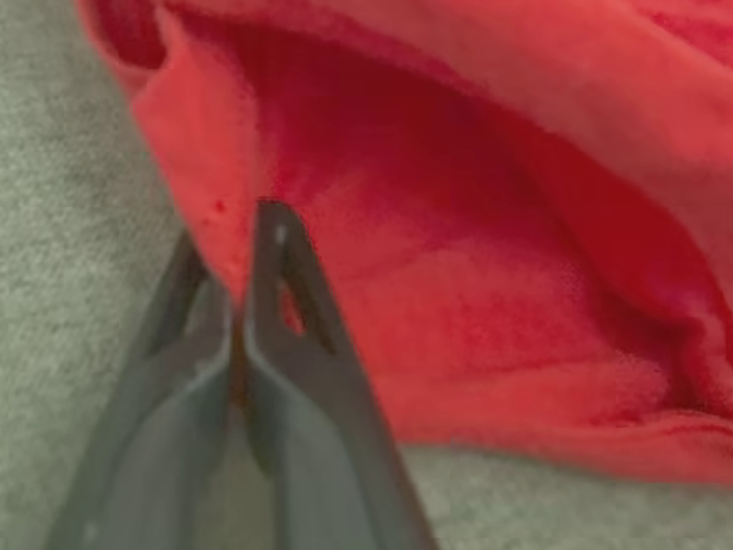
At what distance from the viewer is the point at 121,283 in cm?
9.2

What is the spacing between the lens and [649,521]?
106mm

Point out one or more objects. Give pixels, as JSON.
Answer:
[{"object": "red hem", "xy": [437, 233]}]

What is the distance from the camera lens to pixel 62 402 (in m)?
0.084

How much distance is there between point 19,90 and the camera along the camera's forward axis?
98 millimetres
